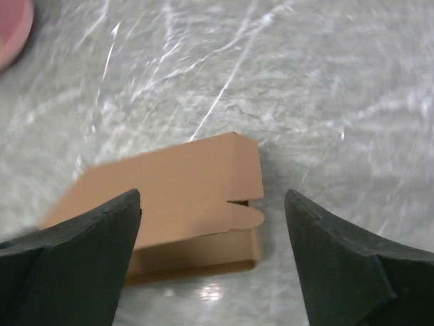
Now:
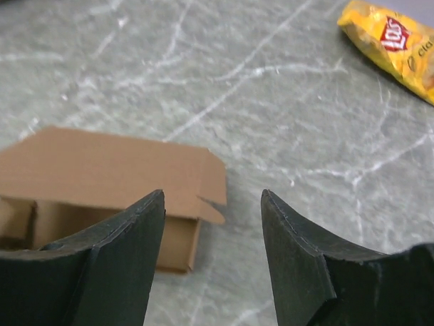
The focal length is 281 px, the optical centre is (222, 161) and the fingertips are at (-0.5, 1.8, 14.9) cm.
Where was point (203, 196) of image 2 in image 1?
[234, 199]
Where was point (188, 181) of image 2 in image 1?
[217, 184]
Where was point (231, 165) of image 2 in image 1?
[266, 138]
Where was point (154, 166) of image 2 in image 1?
[181, 177]
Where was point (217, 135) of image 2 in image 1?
[242, 112]
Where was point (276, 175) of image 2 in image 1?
[320, 132]
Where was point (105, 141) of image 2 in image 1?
[134, 163]
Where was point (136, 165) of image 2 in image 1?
[165, 181]
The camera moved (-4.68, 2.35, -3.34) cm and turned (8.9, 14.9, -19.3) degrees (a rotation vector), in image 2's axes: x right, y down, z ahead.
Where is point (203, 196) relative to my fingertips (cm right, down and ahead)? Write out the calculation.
Match in image 1: (234, 199)
Lens distortion: small
Corrected for the turn = (234, 199) rotated by (-8.9, -14.9, 19.3) degrees = (138, 235)
Disparity in x = 138 − 203 = -65 px
Pixels from centre = 138 − 222 = -84 px
Depth = (focal length × move right − pixels from centre × move ahead) ÷ disparity = (281 × (-4.68) − (-84) × (-3.34)) ÷ (-65) = (-1315.08 − 280.56) ÷ (-65) = -1595.64 ÷ (-65) = 24.5 cm
Right of the camera = (x − centre x) × depth ÷ focal length = (203 − 222) × 24.5 ÷ 281 = -1.7 cm
Down from the camera = (y − centre y) × depth ÷ focal length = (196 − 161) × 24.5 ÷ 281 = 3.1 cm
From the fingertips = (right, down, depth) − fingertips = (-1.7, 3.1, 24.5) − (-0.5, 1.8, 14.9) = (-1.2, 1.3, 9.6) cm
Between the fingers? no
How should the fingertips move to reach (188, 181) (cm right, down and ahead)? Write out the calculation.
Match in image 1: (217, 184)
Lens distortion: small
Corrected for the turn = (217, 184) rotated by (-8.9, -14.9, 19.3) degrees = (126, 214)
Disparity in x = 126 − 188 = -62 px
Pixels from centre = 126 − 222 = -96 px
Depth = (focal length × move right − pixels from centre × move ahead) ÷ disparity = (281 × (-4.68) − (-96) × (-3.34)) ÷ (-62) = (-1315.08 − 320.64) ÷ (-62) = -1635.72 ÷ (-62) = 26.4 cm
Right of the camera = (x − centre x) × depth ÷ focal length = (188 − 222) × 26.4 ÷ 281 = -3.2 cm
Down from the camera = (y − centre y) × depth ÷ focal length = (181 − 161) × 26.4 ÷ 281 = 1.9 cm
From the fingertips = (right, down, depth) − fingertips = (-3.2, 1.9, 26.4) − (-0.5, 1.8, 14.9) = (-2.7, 0.1, 11.5) cm
Between the fingers? no
